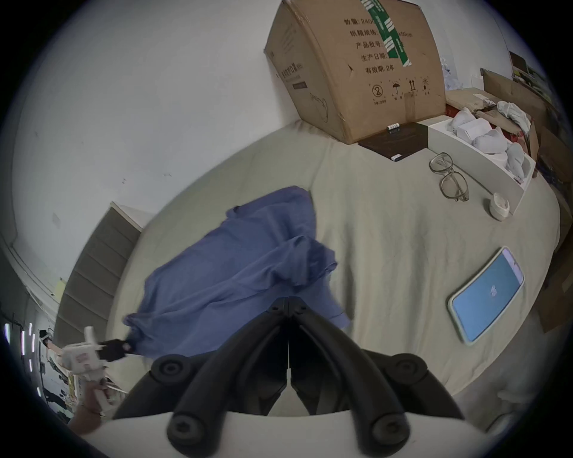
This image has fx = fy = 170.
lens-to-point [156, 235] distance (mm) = 736
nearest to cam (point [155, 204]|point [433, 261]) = point [433, 261]
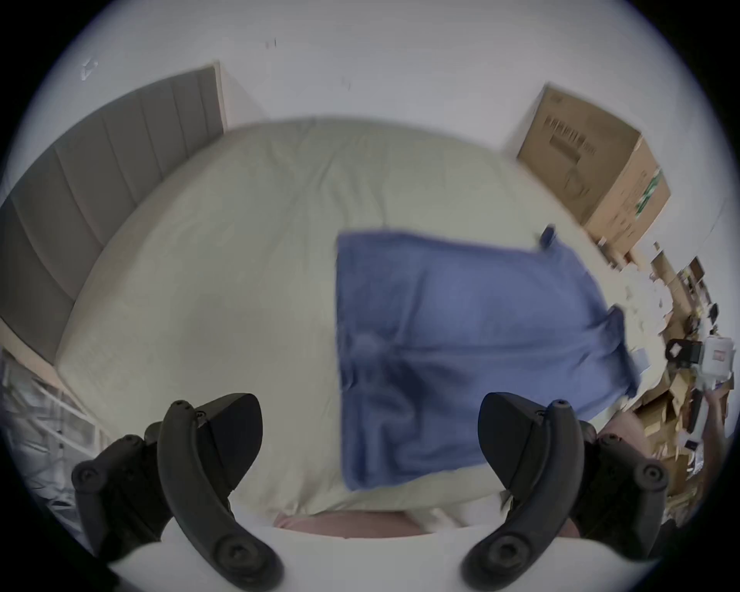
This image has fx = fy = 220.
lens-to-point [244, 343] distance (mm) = 229
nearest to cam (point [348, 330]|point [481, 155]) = point [348, 330]
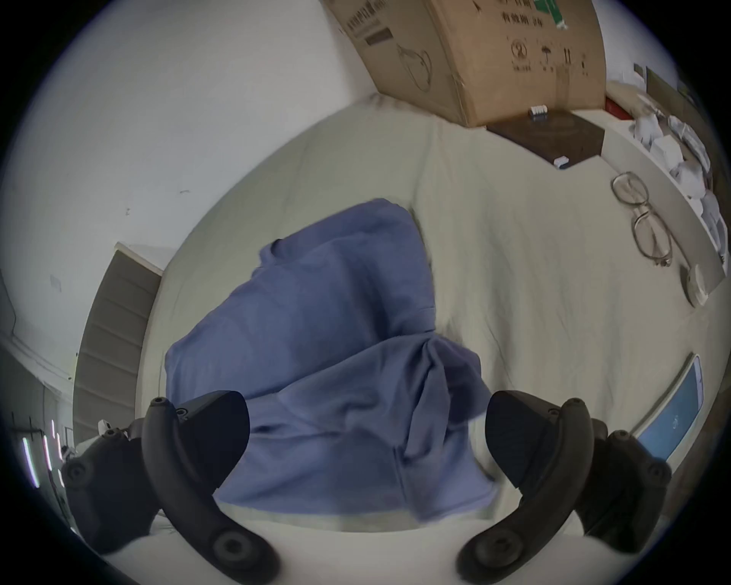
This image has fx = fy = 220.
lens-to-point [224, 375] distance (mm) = 267
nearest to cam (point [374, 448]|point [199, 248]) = point [374, 448]
